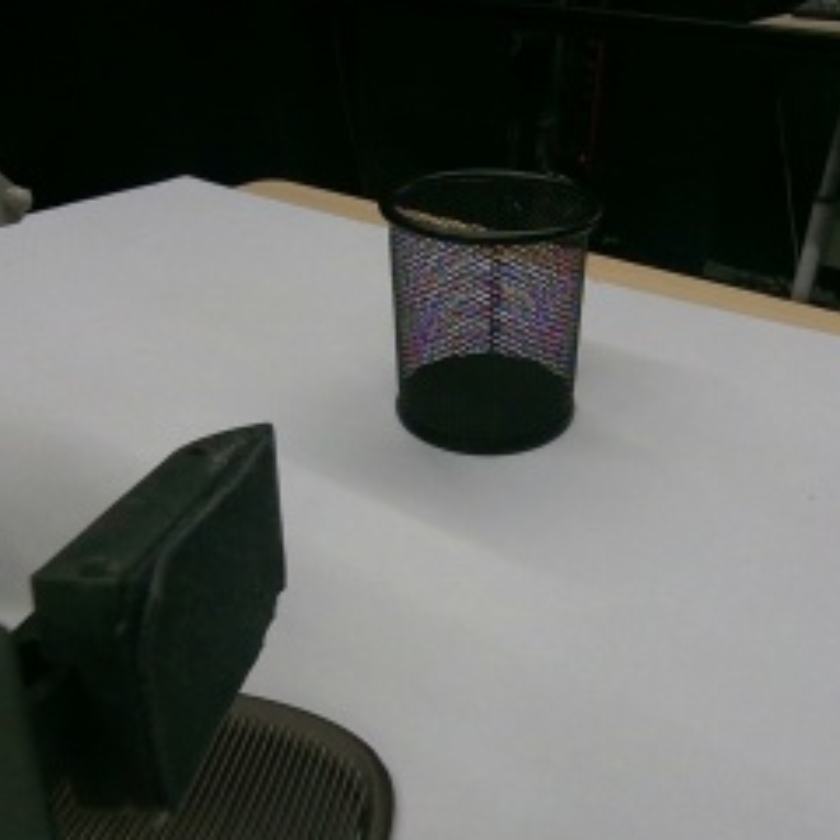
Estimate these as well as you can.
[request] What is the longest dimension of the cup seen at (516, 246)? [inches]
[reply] Approximately 5.0 inches
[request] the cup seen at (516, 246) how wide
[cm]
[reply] Approximately 7.4 centimetres
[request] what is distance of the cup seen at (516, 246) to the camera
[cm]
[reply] Approximately 27.6 centimetres
